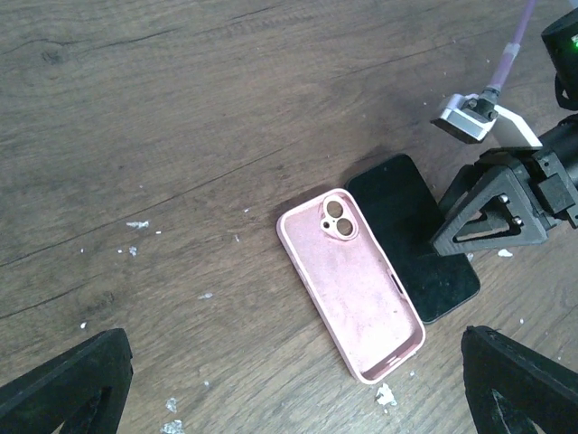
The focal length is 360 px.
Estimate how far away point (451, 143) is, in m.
0.387
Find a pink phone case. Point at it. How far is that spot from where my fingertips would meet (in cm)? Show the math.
Where the fingertips would meet: pixel (294, 349), depth: about 9.5 cm
Pink phone case: pixel (366, 309), depth: about 29.6 cm
Ahead = object depth - fingertip depth = 29.6 - 9.5 = 20.1 cm
Right of the fingertips: about 6.1 cm
Down from the fingertips: about 4.0 cm
Distance = sqrt(ahead^2 + right^2 + down^2) = sqrt(20.1^2 + 6.1^2 + 4.0^2) = 21.4 cm
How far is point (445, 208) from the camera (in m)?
0.331
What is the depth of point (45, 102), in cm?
25.5
